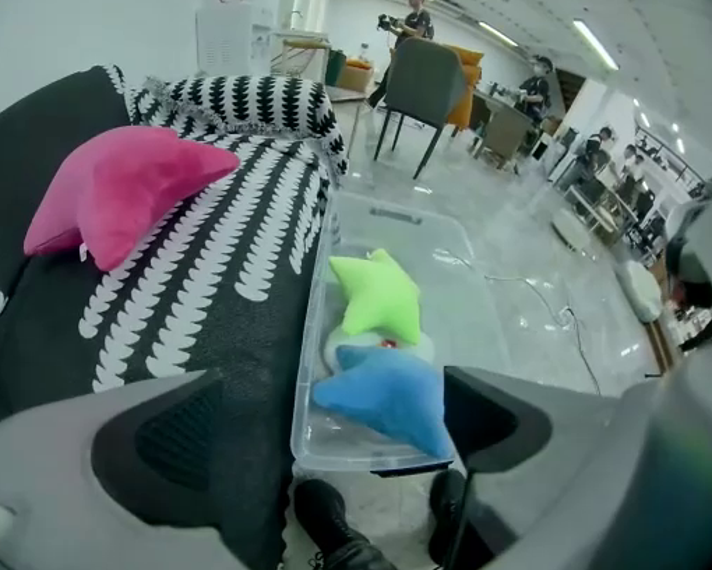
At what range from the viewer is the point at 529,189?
2155 millimetres

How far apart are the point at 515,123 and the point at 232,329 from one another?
3133mm

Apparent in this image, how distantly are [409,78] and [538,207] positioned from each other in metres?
2.031

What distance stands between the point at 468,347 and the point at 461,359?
3.9 centimetres

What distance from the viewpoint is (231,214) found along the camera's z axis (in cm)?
30.0

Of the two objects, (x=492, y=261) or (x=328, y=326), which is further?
(x=492, y=261)

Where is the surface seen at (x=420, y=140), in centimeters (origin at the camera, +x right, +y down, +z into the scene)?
(73.0, -156.6, 195.6)

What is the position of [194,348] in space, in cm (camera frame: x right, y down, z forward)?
(-17.4, 7.3, 19.1)

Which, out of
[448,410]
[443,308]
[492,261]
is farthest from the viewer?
[492,261]

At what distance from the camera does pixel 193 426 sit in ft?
0.221

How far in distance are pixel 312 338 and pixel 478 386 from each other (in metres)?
0.291

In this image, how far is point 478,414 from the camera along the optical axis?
7.6 cm

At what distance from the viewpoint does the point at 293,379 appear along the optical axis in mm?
285

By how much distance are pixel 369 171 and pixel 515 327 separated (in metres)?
1.219

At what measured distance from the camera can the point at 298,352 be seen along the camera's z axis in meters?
0.309

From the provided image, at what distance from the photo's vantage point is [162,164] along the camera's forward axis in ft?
0.604

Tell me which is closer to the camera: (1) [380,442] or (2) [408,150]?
(1) [380,442]

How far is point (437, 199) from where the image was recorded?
1.272 metres

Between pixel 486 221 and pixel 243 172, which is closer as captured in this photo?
pixel 243 172

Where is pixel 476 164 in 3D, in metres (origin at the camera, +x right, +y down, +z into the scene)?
(1.402, -1.354, 2.012)

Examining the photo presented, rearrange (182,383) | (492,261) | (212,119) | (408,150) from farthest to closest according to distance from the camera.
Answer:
(408,150), (492,261), (212,119), (182,383)

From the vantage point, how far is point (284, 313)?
0.945ft

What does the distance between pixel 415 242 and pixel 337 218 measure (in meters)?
0.286
